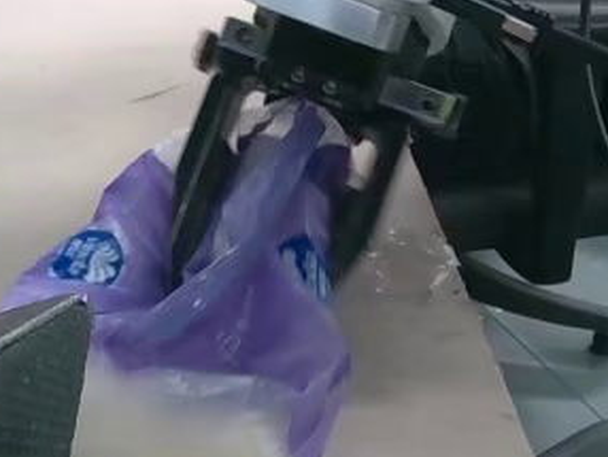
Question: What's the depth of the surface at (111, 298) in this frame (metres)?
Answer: 0.219

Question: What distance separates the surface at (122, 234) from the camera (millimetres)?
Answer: 233

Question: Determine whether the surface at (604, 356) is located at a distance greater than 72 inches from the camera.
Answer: no

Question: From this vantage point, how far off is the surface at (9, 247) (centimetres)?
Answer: 27.8

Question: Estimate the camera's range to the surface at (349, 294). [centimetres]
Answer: 27.1

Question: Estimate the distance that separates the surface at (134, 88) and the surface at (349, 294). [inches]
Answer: 6.1

